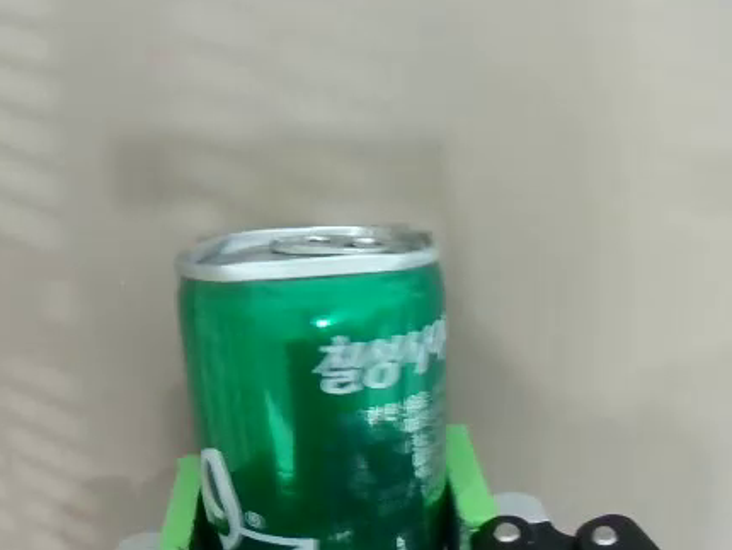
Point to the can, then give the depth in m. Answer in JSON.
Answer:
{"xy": [319, 436], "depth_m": 0.099}

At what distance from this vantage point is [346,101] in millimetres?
140

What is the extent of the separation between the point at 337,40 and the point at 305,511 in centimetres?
10.2

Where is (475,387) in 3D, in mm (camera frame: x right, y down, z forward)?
(29, 29, 157)

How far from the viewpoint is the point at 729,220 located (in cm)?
15.7

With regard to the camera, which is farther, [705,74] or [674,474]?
[674,474]

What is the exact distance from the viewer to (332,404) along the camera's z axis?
0.323 ft

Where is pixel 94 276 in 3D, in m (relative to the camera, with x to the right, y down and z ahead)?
(-0.066, 0.000, 0.140)

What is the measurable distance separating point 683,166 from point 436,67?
0.073 metres

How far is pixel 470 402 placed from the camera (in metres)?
0.157

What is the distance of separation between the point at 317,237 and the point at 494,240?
5.5cm

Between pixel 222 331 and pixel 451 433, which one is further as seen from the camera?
pixel 451 433

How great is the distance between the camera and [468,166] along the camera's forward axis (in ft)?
0.479

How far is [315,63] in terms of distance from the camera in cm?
13.7

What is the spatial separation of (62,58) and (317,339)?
9.6 centimetres

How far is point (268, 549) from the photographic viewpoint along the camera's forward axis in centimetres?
10.4

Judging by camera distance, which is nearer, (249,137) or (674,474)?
(249,137)

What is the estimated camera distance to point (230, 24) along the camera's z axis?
0.133 meters
